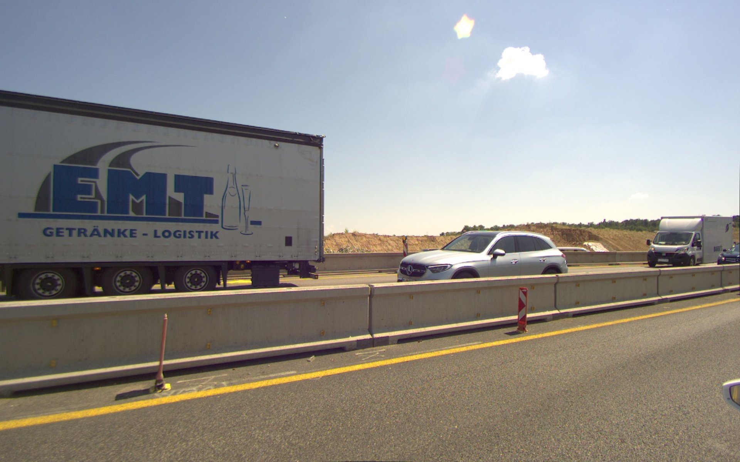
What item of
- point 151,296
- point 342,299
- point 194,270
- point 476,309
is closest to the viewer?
point 151,296

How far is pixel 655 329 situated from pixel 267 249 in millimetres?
7884

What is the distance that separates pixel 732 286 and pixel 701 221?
42.4 feet

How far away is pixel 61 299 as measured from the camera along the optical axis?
3586 mm

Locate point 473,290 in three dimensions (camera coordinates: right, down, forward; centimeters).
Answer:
(161, 87, 607)

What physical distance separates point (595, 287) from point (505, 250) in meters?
1.97

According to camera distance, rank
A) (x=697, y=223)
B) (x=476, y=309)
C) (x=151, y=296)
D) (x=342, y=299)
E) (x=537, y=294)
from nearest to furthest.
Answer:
(x=151, y=296), (x=342, y=299), (x=476, y=309), (x=537, y=294), (x=697, y=223)

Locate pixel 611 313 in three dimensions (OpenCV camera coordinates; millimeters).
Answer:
(4753, 1518, 7551)

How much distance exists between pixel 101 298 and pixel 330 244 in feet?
20.7

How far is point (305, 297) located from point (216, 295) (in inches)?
39.9

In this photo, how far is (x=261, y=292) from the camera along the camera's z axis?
4.41 m

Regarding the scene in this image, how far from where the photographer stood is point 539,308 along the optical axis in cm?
687

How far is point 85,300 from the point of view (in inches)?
144

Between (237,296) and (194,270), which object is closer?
(237,296)

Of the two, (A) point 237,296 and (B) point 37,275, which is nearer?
(A) point 237,296

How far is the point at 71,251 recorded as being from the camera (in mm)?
7483

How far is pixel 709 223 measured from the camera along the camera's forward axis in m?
22.6

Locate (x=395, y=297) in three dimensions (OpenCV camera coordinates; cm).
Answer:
(32, 87, 538)

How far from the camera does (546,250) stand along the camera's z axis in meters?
9.68

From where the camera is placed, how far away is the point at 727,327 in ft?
21.3

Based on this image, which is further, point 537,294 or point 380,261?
point 380,261

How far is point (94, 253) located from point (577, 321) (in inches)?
370

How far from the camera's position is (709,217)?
889 inches
